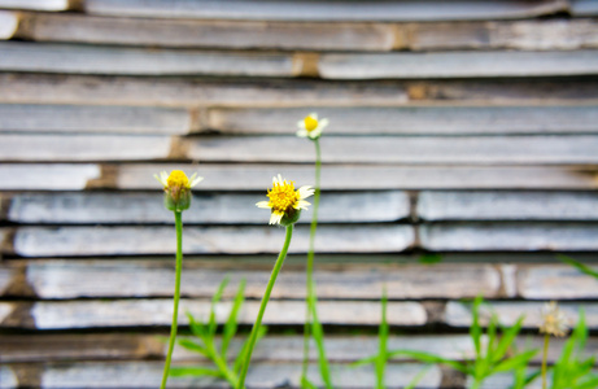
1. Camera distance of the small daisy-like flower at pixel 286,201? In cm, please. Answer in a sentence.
The scene depth at the small daisy-like flower at pixel 286,201 is 13.9 cm.
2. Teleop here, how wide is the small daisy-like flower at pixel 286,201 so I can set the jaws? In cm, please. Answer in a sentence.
The width across the small daisy-like flower at pixel 286,201 works out to 1.3 cm.
